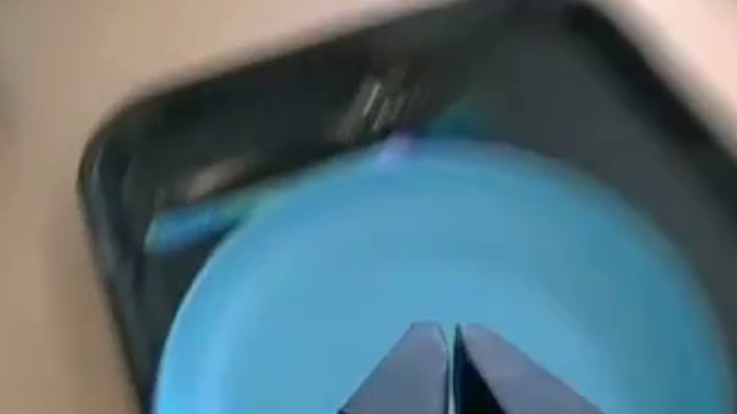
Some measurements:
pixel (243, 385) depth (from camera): 36.9 centimeters
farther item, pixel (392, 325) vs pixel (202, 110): pixel (202, 110)
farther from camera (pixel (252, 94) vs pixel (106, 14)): pixel (106, 14)
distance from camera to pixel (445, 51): 54.3 centimeters
